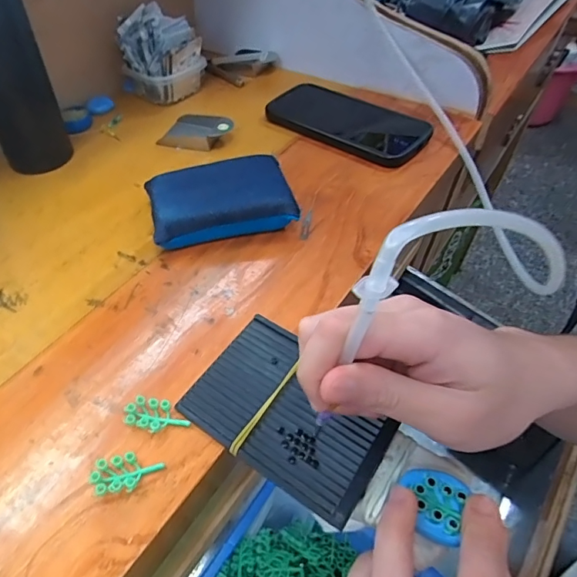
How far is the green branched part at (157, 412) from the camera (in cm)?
26.2
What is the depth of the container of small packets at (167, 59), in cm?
51.7
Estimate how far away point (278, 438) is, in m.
0.260
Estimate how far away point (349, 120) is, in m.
0.460
